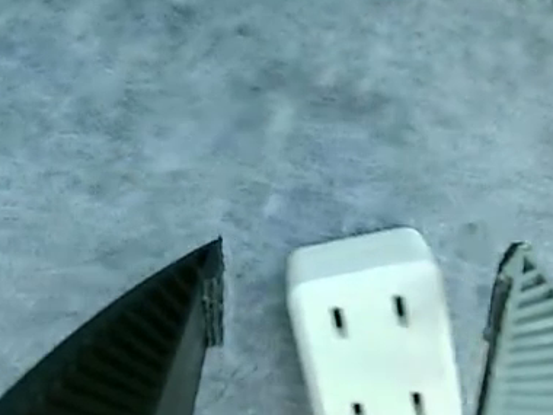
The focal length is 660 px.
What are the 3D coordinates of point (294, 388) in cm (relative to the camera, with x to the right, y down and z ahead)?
(0.4, 4.1, 15.4)

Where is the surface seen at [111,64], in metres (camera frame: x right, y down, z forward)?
(-0.032, -0.027, 0.125)

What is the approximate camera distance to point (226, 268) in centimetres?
14.2

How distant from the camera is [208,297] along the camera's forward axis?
11.9 centimetres

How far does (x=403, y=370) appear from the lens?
0.433 ft

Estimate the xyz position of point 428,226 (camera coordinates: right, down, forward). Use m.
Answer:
(0.033, 0.004, 0.142)

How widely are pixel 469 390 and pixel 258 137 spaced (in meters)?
0.079

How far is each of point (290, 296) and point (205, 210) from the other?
0.082ft

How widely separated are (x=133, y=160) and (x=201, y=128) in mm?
15

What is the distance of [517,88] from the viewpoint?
0.437 feet

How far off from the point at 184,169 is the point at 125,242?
0.020 meters

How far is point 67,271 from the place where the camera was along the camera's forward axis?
0.457 ft

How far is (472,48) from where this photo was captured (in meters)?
0.129

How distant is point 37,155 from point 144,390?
2.31 inches

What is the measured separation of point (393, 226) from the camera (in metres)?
0.142

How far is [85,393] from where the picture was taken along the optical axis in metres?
0.091

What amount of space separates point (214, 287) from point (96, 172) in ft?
0.114

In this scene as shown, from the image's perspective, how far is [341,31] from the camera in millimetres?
126
